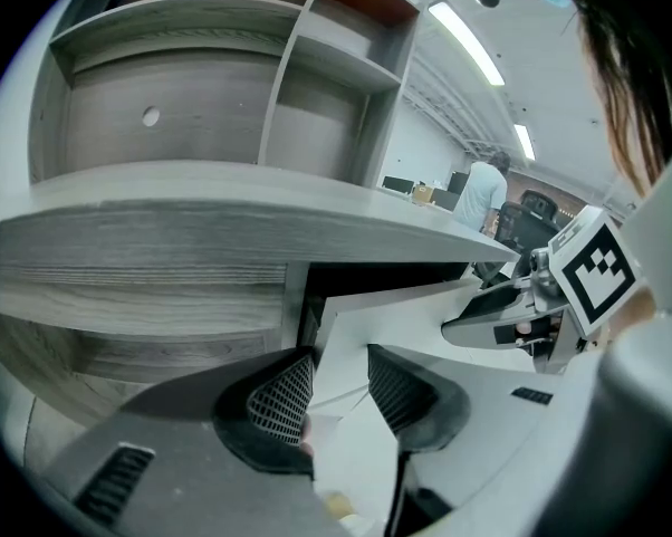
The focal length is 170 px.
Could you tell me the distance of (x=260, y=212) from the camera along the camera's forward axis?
0.026 m

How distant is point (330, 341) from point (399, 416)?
54 millimetres

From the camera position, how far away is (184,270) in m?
0.060

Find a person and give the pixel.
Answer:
(480,195)

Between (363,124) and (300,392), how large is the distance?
0.557m

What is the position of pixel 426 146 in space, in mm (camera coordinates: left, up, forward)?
(-2101, 2853, 3125)

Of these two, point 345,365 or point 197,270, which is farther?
point 345,365

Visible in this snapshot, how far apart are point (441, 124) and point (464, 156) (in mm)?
1518

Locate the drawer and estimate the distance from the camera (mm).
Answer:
[416,308], 110 mm

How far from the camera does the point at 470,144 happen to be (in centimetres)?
313.5

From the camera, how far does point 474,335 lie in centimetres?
12.6

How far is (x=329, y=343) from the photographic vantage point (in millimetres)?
92

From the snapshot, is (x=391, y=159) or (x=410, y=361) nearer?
(x=410, y=361)

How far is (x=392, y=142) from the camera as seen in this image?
2.882 meters

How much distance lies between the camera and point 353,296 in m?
0.095

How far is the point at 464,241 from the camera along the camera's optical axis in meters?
0.059

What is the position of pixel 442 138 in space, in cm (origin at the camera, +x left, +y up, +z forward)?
(-260.7, 321.5, 311.1)

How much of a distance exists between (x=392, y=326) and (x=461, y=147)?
5.828 metres

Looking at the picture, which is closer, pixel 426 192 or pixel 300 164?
pixel 300 164
